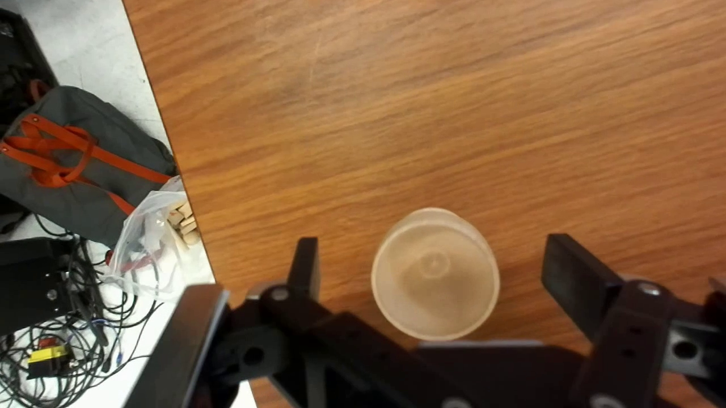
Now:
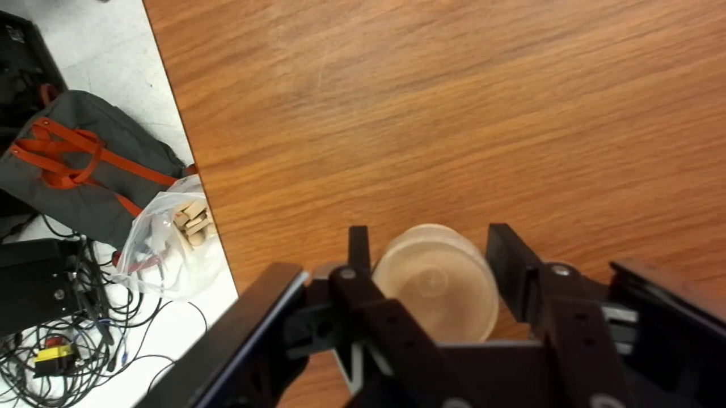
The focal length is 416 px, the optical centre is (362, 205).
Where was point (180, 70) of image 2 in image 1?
[160, 65]
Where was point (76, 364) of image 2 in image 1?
[70, 364]
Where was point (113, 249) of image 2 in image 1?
[107, 248]
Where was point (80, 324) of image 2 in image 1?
[74, 324]
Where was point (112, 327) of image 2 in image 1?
[107, 328]
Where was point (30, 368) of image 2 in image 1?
[24, 368]
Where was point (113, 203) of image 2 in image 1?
[106, 201]
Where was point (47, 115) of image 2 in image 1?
[36, 111]
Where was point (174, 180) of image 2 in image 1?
[168, 178]
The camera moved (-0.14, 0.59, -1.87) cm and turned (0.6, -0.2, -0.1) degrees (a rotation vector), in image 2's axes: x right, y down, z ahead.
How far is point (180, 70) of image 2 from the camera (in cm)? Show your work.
In image 1: (160, 65)
Lens distortion: small
With the camera's turn undone = (160, 65) rotated by (-0.6, 0.2, 0.1) degrees = (163, 70)
Parallax in x = 163 - 180 = -17 px
Pixels from centre = 163 - 362 = -199 px
Depth = (focal length * move right - pixels from centre * move ahead) / parallax = (416 * (-0.14) - (-199) * (-1.87)) / (-17) = (-58.24 - 372.13) / (-17) = -430.37 / (-17) = 25.3 cm
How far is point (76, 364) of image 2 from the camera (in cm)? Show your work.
In image 1: (70, 364)
Lens distortion: small
With the camera's turn undone = (70, 364) rotated by (-0.6, 0.2, 0.1) degrees = (71, 368)
Parallax in x = 71 - 76 = -5 px, too small to triangulate
Estimated depth: about 112.8 cm
